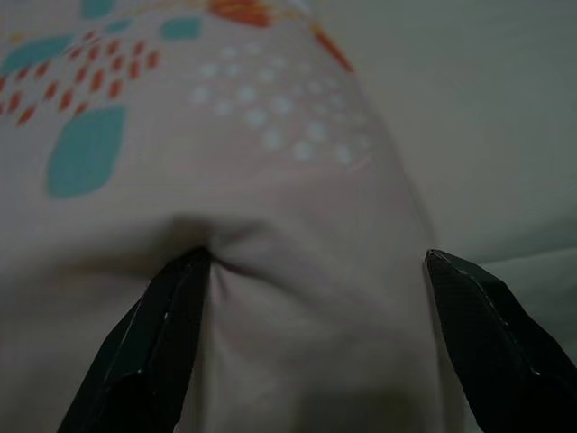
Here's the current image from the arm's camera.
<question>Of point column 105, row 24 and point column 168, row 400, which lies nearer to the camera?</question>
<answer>Point column 168, row 400</answer>
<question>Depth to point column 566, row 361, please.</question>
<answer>About 0.068 meters</answer>
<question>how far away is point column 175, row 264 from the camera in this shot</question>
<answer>About 0.094 meters</answer>
